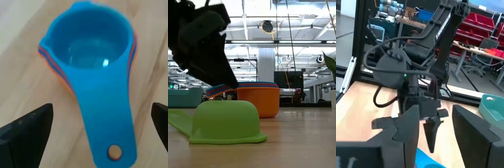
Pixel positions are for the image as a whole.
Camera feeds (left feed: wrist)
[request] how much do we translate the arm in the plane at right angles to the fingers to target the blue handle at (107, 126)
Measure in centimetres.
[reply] 0.4 right and 0.9 down
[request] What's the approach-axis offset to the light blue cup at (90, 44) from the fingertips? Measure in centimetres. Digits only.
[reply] 7.1
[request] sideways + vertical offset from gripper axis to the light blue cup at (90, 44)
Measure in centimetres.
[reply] 0.6 left and 4.1 up
